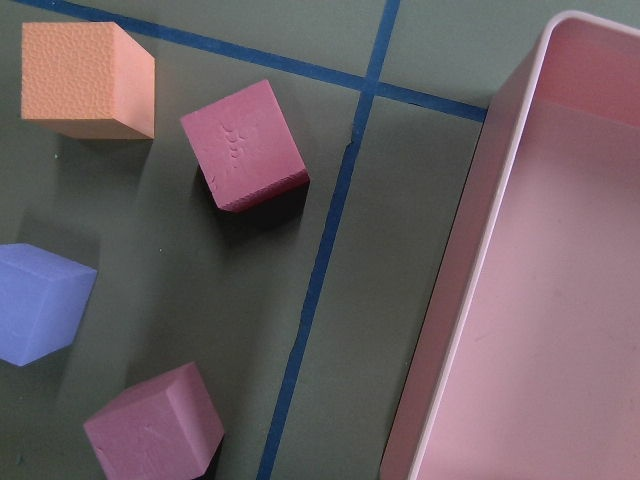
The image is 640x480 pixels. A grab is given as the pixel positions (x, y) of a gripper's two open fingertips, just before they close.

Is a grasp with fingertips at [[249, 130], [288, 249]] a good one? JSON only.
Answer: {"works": false, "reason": "finger_hits_object"}

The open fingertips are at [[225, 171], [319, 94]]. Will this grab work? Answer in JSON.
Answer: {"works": false, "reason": "finger_hits_object"}

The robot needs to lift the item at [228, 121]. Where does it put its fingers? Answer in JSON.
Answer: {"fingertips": [[198, 177], [306, 127]]}

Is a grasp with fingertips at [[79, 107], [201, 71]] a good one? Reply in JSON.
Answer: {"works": false, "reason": "finger_hits_object"}

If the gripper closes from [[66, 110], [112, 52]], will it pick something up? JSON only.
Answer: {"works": false, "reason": "too_narrow"}

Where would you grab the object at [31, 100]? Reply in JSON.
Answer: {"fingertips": [[59, 141], [125, 27]]}

